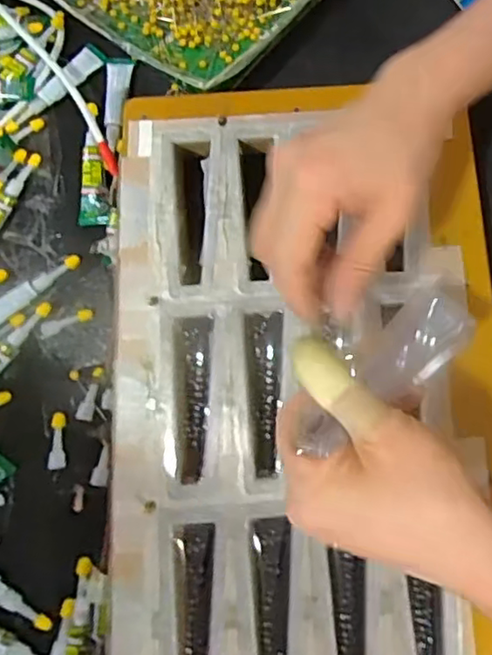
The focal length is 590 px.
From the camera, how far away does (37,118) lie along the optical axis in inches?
16.43

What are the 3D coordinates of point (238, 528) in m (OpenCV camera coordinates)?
(0.000, 0.105, 0.364)

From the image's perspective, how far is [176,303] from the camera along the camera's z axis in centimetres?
37.1

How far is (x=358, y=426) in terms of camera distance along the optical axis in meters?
0.26

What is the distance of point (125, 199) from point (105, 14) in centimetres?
15.5

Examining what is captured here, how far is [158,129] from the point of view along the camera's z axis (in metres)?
0.38

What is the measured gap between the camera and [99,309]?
414 millimetres

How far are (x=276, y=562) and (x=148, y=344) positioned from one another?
140 millimetres

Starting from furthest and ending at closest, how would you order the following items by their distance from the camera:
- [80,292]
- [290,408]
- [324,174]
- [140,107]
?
1. [80,292]
2. [140,107]
3. [290,408]
4. [324,174]

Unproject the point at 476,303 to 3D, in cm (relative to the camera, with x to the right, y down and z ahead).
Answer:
(14.1, -1.5, 35.0)

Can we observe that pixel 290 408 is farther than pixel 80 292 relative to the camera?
No

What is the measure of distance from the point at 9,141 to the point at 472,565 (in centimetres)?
37.0

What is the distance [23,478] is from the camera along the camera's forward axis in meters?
0.42

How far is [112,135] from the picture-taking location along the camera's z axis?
40.6 cm

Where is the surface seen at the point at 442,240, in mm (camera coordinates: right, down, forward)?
(122, -55, 349)

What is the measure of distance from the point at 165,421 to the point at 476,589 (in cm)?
18.9

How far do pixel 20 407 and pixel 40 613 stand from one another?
11.5cm

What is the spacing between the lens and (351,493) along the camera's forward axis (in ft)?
0.84

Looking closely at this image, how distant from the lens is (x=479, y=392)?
0.35 m

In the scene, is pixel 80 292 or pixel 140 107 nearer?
pixel 140 107

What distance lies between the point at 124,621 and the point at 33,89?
12.92 inches

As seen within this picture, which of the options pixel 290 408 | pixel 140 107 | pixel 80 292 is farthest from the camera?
pixel 80 292

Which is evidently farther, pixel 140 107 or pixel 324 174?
pixel 140 107
